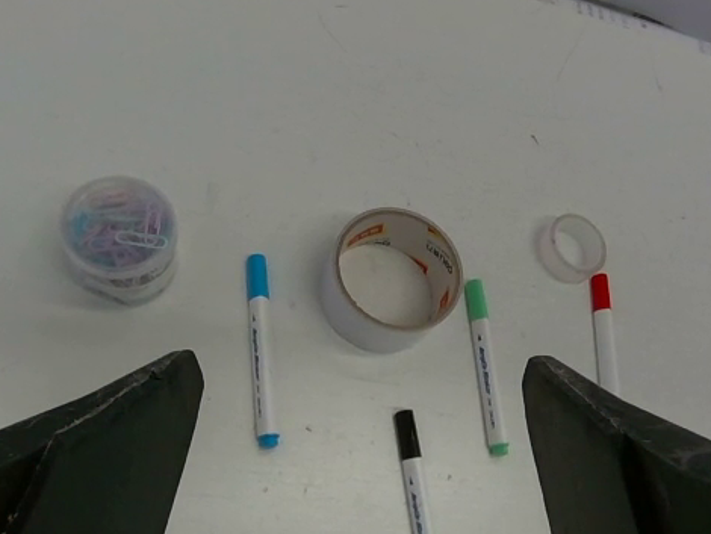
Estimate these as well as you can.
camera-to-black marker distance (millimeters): 347
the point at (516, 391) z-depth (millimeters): 403
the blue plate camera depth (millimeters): blue plate not found
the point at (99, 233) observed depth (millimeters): 325
